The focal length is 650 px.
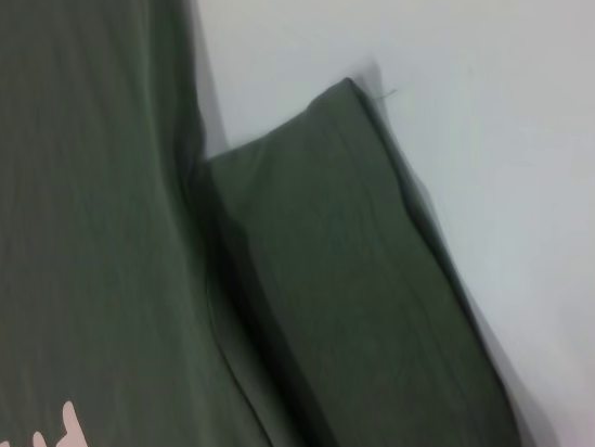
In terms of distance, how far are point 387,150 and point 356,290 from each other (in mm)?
52

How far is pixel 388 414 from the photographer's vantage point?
0.751 ft

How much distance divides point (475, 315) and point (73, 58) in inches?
10.47

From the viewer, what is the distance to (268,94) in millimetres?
274

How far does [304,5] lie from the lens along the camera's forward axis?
0.263 m

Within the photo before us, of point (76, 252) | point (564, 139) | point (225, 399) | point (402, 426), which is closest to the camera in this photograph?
point (564, 139)

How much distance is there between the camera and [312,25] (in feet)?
0.853

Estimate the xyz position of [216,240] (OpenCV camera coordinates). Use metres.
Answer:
(-0.035, 0.007, 0.282)

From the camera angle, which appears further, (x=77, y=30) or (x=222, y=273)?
(x=77, y=30)

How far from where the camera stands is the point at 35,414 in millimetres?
377

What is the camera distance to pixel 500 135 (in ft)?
0.683

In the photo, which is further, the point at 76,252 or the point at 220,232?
the point at 76,252

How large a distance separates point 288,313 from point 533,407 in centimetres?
9.9

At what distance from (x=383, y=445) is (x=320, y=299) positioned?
0.057 metres

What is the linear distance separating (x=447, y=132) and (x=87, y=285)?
21.4 cm

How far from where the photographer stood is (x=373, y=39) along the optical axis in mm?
241

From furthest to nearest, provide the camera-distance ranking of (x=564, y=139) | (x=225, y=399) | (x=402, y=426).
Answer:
1. (x=225, y=399)
2. (x=402, y=426)
3. (x=564, y=139)

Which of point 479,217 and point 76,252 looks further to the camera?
point 76,252

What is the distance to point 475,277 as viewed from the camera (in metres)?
0.211

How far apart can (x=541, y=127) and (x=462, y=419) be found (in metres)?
0.096

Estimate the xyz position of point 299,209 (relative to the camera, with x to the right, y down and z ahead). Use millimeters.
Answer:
(1, -5, 259)

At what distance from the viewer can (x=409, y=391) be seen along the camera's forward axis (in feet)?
0.735

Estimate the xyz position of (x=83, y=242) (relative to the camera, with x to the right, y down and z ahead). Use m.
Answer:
(-0.113, 0.010, 0.352)
